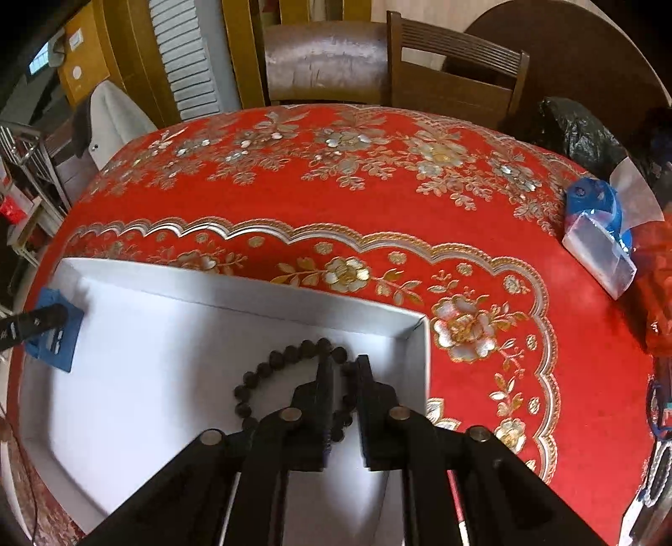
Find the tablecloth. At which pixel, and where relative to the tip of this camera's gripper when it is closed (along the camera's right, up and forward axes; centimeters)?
(378, 190), offset (3.3, 12.9, 7.9)

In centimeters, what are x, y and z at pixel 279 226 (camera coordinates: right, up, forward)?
(-4.5, 5.4, 19.0)

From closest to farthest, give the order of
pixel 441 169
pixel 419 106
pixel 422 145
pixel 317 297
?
pixel 317 297 → pixel 441 169 → pixel 422 145 → pixel 419 106

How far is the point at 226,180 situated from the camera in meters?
0.220

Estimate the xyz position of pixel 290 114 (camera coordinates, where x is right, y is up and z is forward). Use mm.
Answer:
(-66, 251, 286)

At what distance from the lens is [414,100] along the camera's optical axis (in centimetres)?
49.8

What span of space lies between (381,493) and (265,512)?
10.1cm

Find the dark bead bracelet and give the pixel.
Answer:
(286, 370)

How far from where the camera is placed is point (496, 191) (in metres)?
0.216

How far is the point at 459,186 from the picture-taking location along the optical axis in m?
0.215

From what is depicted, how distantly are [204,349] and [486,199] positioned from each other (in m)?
0.268

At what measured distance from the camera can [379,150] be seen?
23.9 cm

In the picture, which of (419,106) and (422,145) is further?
(419,106)

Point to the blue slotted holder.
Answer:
(59, 335)

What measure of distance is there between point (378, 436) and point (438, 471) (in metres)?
0.022

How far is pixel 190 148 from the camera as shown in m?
0.261

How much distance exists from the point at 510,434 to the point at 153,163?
478mm

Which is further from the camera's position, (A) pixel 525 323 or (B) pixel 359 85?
(B) pixel 359 85

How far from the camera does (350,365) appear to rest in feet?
0.447

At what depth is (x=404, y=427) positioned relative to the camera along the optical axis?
65 millimetres
